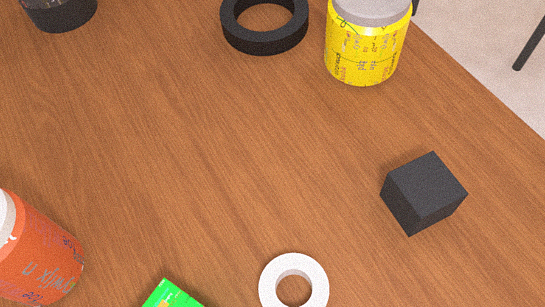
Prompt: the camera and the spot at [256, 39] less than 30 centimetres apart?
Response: No.

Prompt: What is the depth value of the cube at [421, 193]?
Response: 36.2 centimetres.

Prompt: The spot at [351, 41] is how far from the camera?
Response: 42.4 centimetres.

